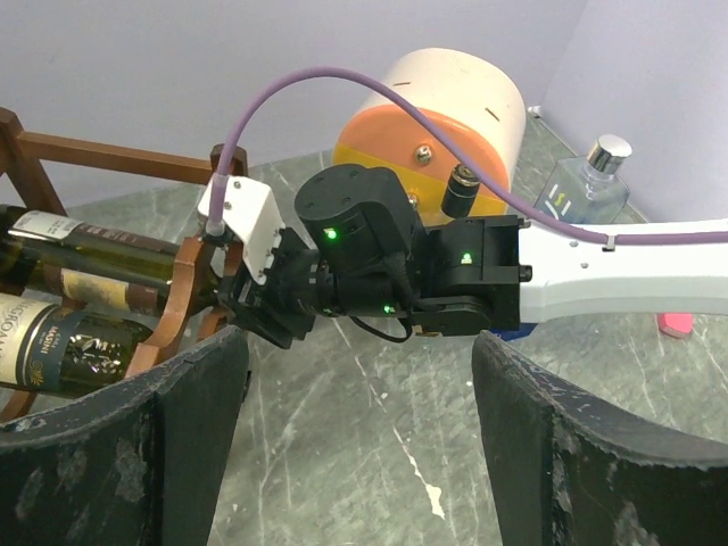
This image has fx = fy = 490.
How is the wine bottle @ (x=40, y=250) positioned relative to the gripper's fingertips? Answer with x, y, z in cm, where the camera axes are x right, y down, z forward.
(-30.0, -4.0, 29.0)
